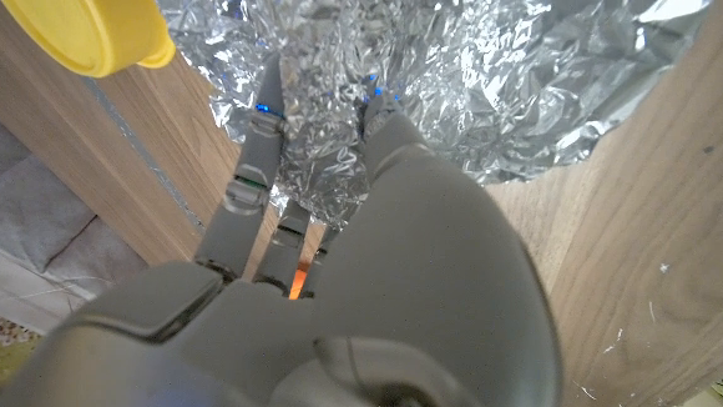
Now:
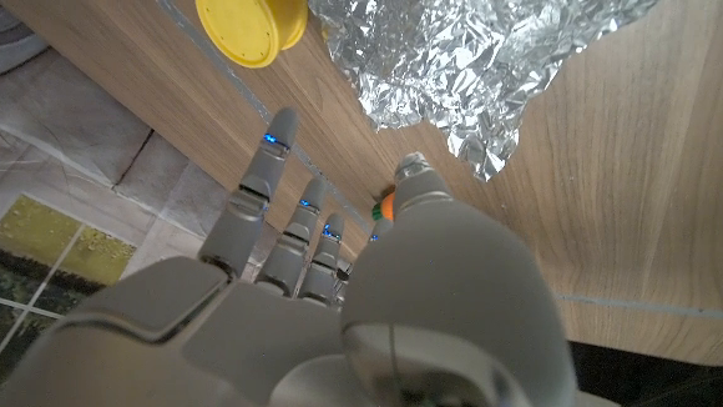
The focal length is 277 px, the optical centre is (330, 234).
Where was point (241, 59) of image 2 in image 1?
[60, 55]
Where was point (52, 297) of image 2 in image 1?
out of view
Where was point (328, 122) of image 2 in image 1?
[208, 172]
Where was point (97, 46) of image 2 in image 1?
out of view
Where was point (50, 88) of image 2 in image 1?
out of view
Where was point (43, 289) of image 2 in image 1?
out of view
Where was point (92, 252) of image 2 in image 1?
out of view
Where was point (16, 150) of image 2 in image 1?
out of view
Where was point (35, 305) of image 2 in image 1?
out of view
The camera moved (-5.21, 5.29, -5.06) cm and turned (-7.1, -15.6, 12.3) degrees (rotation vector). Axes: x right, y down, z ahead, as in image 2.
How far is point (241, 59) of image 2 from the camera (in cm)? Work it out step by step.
Match in image 1: (60, 55)
Lens distortion: small, but non-square pixels can throw off triangulation
Depth ~ 24.1 cm
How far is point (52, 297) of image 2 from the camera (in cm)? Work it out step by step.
Match in image 1: out of view, so can't triangulate
Depth ~ 39.6 cm
